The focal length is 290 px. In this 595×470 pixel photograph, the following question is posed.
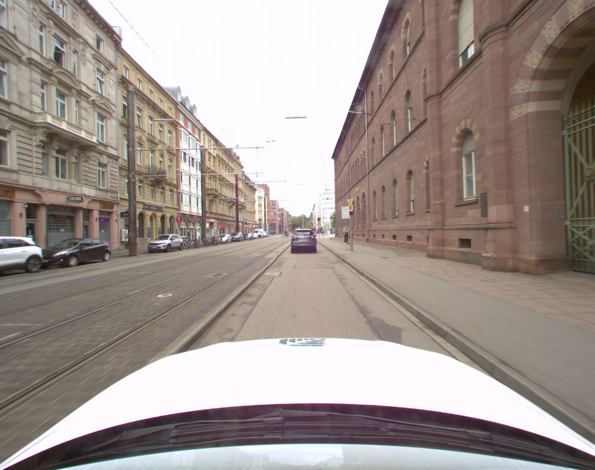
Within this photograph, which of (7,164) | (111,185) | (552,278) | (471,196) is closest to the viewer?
(552,278)

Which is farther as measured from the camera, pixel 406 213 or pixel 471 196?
pixel 406 213

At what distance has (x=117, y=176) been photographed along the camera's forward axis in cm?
2532

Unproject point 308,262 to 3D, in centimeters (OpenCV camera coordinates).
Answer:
(52, 133, 1383)

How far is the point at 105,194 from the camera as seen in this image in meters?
24.0

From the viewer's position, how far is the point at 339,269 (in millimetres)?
11241

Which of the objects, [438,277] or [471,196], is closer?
[438,277]

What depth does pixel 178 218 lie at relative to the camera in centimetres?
3689

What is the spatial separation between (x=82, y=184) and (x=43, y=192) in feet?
11.8

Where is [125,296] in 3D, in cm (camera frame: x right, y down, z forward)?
(-398, 141, 669)

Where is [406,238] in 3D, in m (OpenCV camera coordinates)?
(7.27, 0.20, 19.12)

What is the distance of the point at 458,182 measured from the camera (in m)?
11.7

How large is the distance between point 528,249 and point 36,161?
24.9m

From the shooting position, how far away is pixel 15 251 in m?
11.8

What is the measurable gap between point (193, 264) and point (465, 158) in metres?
12.6

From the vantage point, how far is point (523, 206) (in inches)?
320

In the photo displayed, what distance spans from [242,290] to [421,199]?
13446 mm

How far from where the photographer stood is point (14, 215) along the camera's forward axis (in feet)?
53.8

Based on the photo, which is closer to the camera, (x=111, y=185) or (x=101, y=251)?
(x=101, y=251)

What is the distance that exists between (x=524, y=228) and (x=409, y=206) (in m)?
11.2

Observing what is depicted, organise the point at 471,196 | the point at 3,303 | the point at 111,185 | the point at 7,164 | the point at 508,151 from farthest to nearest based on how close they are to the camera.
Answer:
the point at 111,185
the point at 7,164
the point at 471,196
the point at 508,151
the point at 3,303

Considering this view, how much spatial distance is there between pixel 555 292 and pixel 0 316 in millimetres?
10662

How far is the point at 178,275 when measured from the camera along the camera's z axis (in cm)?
998
